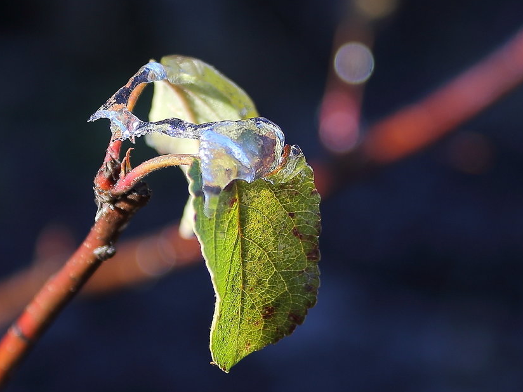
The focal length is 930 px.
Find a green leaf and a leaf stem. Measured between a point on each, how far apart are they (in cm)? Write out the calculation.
Green leaf: at (259, 259), depth ~ 12.7 cm
Leaf stem: at (150, 169), depth ~ 11.7 cm
Difference across the image ~ 1.8 cm
Depth difference = 12.7 - 11.7 = 1.0 cm
Distance = sqrt(difference across the image**2 + depth difference**2) = sqrt(1.8**2 + 1.0**2) = 2.1 cm
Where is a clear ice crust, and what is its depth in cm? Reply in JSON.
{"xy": [214, 137], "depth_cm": 11.7}
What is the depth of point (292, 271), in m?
0.128
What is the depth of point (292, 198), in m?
0.126
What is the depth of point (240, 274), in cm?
12.6
